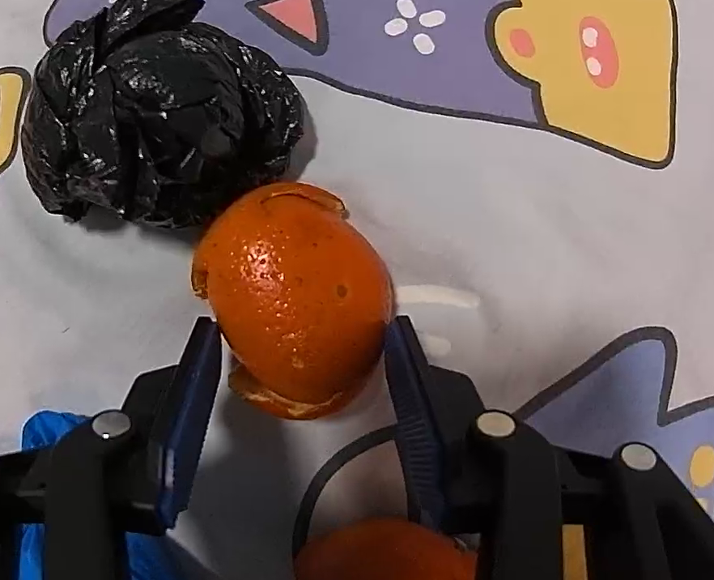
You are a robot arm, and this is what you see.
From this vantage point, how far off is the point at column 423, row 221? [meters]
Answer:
0.139 metres
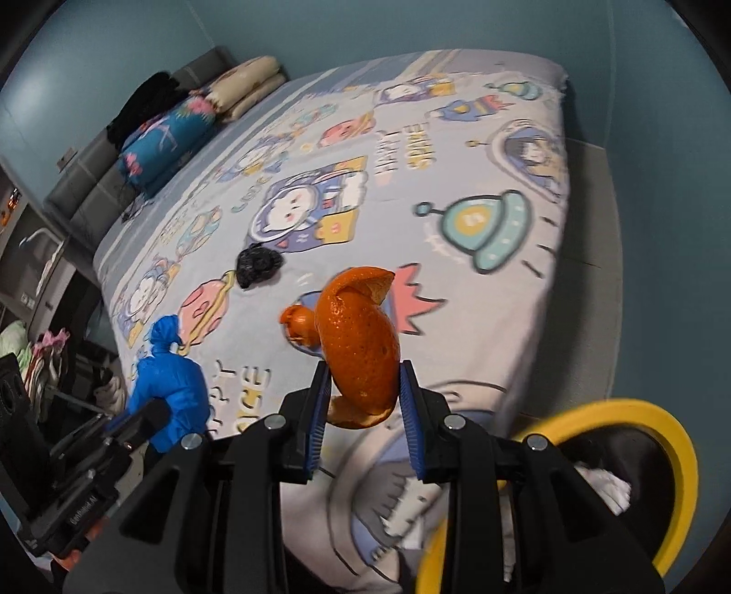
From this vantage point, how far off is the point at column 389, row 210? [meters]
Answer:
0.427 metres
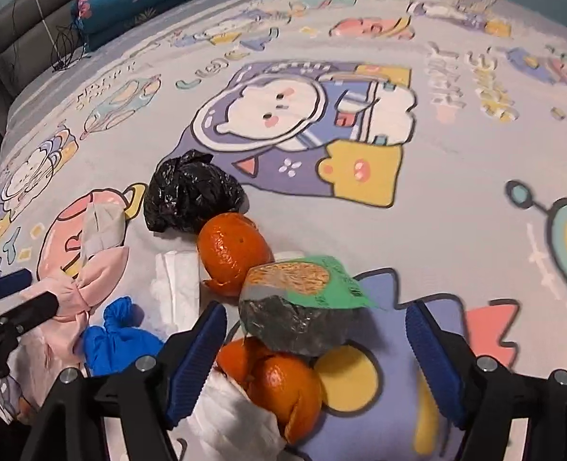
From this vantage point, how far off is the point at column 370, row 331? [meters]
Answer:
0.166 metres
